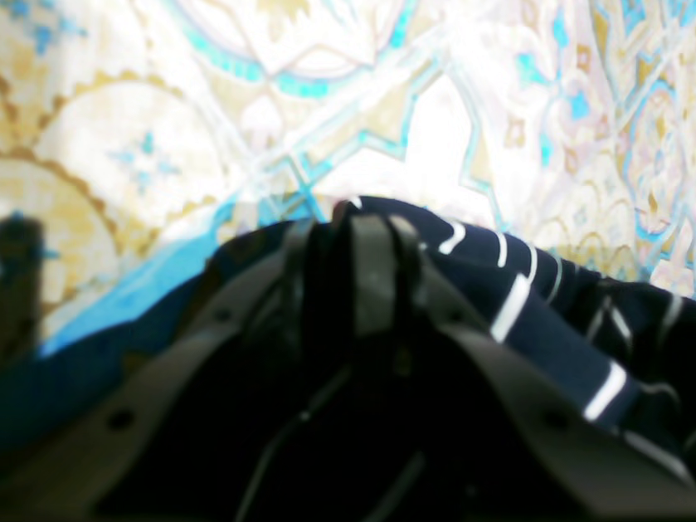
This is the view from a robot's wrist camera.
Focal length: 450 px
Question: Where along the depth axis is the patterned tablecloth at (143,99), counting from the camera (centimeters)? Just the number.
Answer: 8.8

Question: Where along the depth axis is pixel (683,7), counting from the camera (centimeters)? Just the number.
Answer: 26.4

Question: Where along the depth axis is pixel (63,221), counting from the camera (centimeters)? Just the number.
Answer: 8.2

Question: Where along the depth axis is pixel (601,160), counting from the camera (centimeters)? Just the number.
Answer: 21.0

Question: Where along the depth axis is pixel (349,150), counting from the camera (centimeters)? Just the number.
Answer: 11.9

Question: Where along the depth axis is pixel (483,31), counting from the camera (centimeters)? Just the number.
Answer: 15.0

Question: Let me know the depth of pixel (55,118). [centimeters] Just the number.
Answer: 8.0

Question: What's the camera's distance to pixel (359,188) (centimeters)? Just the number.
Answer: 12.2

